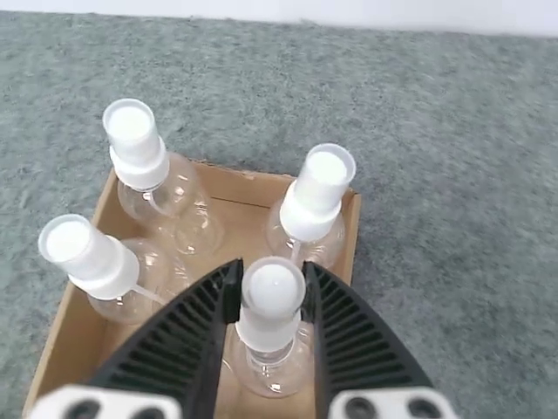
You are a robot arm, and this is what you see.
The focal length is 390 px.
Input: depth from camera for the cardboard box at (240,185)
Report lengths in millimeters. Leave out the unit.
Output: 276
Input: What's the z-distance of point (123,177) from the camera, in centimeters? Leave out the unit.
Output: 18
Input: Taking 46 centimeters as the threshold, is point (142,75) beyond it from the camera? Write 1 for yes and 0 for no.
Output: 0
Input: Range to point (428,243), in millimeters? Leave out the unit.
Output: 283
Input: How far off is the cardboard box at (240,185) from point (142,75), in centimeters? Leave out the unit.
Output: 15
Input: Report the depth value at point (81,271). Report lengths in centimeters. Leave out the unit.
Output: 14
